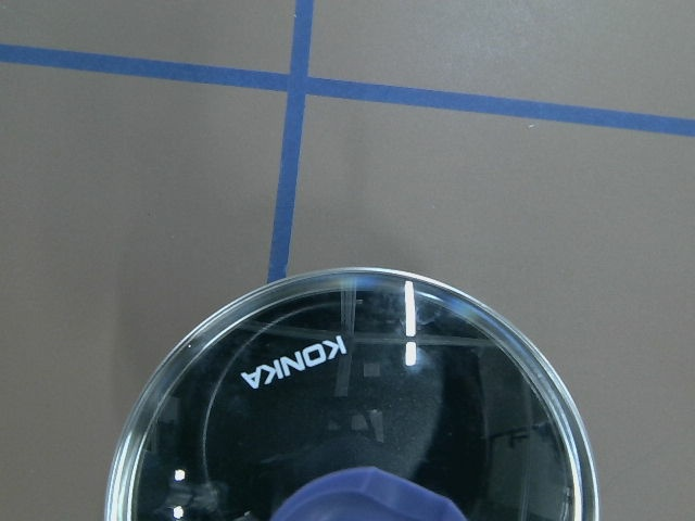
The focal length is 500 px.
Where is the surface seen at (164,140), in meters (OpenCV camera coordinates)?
(-0.101, -0.067, 0.278)

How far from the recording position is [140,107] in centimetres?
27.9

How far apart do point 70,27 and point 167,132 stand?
81 millimetres

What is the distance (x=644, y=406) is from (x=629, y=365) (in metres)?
0.025

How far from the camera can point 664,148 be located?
11.44 inches

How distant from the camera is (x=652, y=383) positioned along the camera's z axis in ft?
0.927

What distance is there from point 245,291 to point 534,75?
0.673 ft

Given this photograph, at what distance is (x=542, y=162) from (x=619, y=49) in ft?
0.271

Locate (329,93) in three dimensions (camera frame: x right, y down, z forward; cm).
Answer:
(-1.0, -9.5, 28.4)

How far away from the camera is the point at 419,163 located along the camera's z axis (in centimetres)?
28.4

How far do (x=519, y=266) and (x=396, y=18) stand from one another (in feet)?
0.516

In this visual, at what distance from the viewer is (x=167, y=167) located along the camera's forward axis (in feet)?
0.910

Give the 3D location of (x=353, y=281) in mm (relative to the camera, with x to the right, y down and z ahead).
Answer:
(3, 9, 226)

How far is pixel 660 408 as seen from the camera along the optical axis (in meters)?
0.282

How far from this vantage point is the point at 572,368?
281mm

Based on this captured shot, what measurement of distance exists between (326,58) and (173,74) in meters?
0.086

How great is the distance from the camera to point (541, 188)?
286 mm

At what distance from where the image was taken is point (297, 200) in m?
0.279
